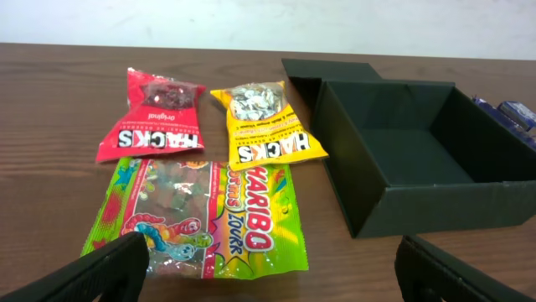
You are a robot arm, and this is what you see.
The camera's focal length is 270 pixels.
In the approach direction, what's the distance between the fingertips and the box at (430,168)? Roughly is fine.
Roughly 25 centimeters.
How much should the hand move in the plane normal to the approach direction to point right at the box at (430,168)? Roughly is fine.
To center the box at (430,168) on the tool axis, the gripper moves 22 centimeters to the right and 11 centimeters down.
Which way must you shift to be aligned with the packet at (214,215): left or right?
I'd say left.
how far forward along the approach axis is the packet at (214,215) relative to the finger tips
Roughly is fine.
It's 13 centimeters.
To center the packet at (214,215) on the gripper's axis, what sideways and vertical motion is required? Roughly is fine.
You'd move 5 centimeters to the left and 9 centimeters down.
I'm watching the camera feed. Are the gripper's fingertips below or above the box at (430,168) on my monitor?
The gripper's fingertips appear below the box at (430,168) in the image.
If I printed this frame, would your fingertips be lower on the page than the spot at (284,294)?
No.
